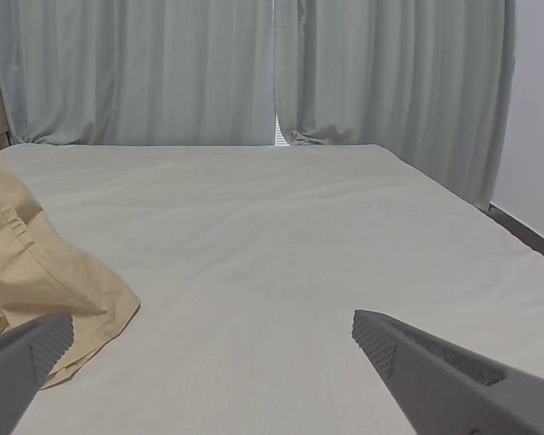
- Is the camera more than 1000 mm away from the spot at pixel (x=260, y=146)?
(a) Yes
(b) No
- a
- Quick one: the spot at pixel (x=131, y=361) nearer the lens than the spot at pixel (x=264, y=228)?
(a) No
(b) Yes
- b
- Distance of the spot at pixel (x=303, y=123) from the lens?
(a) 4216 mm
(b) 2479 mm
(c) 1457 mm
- c
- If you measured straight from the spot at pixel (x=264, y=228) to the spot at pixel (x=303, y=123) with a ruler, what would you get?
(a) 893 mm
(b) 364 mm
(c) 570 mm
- a
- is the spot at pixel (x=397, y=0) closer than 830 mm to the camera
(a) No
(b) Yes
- a
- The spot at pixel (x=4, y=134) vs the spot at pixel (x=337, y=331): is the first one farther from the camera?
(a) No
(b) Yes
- b
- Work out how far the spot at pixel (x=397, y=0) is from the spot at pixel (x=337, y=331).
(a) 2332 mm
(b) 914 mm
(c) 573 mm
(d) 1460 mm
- d
